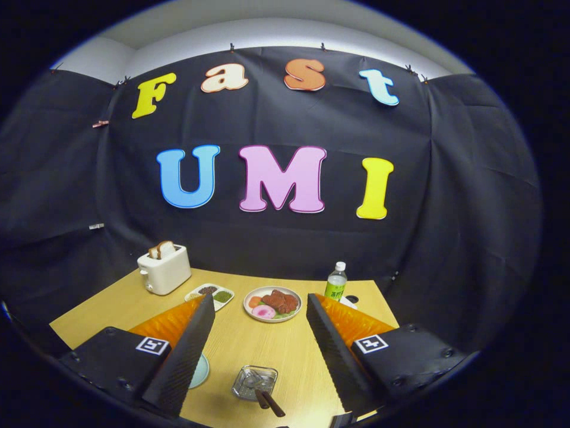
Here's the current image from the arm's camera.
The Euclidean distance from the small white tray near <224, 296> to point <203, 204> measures 46.8 cm.
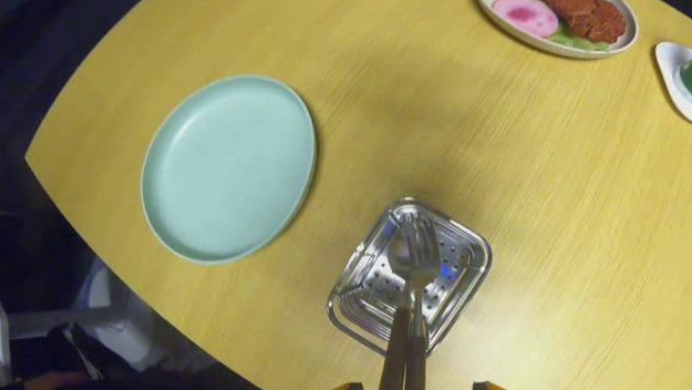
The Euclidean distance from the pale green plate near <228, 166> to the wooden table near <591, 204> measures 36.6 cm.
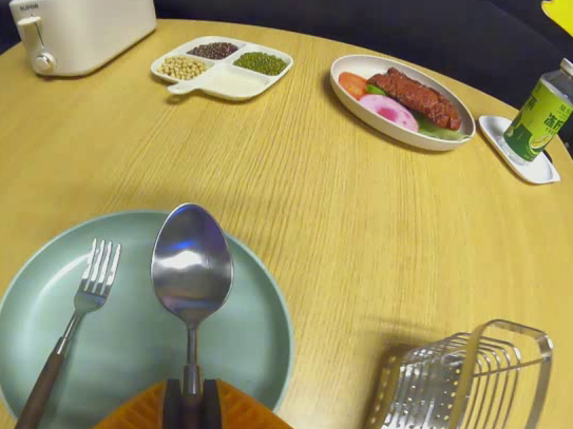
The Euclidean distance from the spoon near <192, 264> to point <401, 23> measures 63.9 cm.
